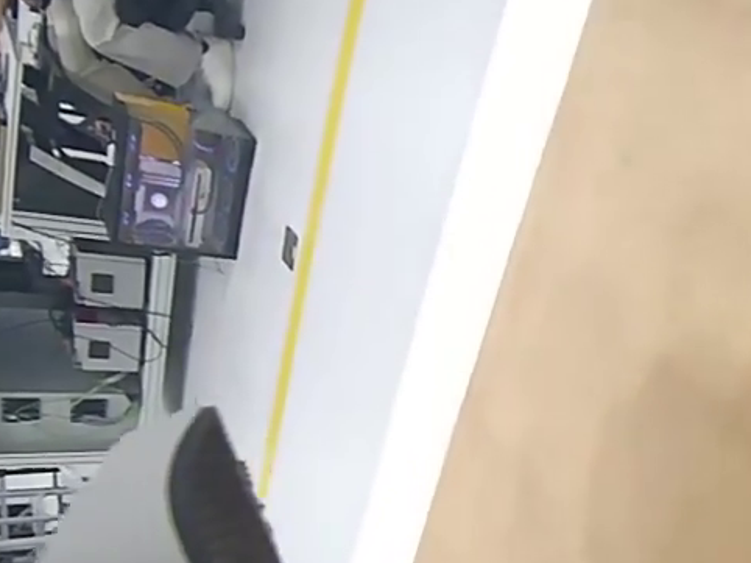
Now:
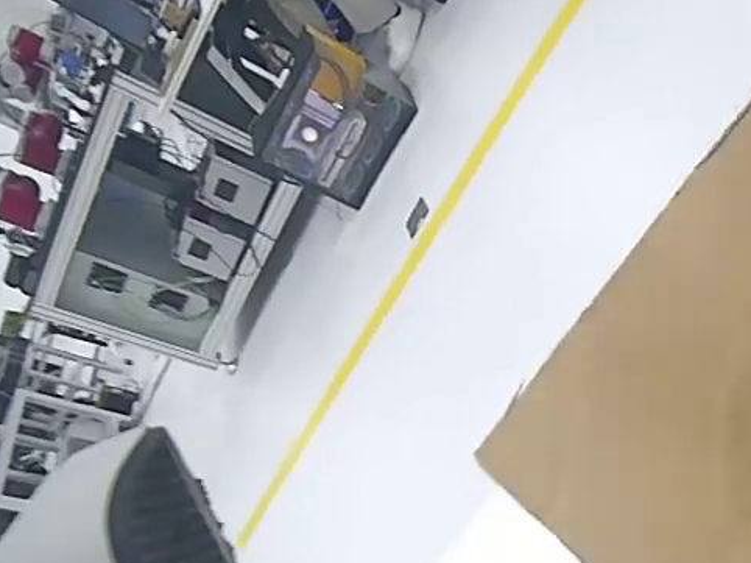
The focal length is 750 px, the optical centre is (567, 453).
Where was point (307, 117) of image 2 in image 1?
[151, 185]
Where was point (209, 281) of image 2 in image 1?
[121, 377]
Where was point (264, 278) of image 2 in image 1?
[173, 355]
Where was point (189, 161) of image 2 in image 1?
[60, 266]
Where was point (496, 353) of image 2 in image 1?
[402, 358]
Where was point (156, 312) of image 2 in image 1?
[81, 425]
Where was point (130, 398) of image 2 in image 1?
hidden
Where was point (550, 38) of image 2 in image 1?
[353, 24]
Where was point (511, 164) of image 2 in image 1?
[357, 165]
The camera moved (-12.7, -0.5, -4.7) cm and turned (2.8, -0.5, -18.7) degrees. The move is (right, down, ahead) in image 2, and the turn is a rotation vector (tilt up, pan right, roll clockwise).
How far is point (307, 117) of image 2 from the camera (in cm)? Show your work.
Match in image 1: (151, 185)
Lens distortion: too large to triangulate
Depth by eye ≈ 256.9 cm
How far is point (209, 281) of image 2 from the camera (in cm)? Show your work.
Match in image 1: (121, 377)
Lens distortion: too large to triangulate
Depth by eye ≈ 325.5 cm
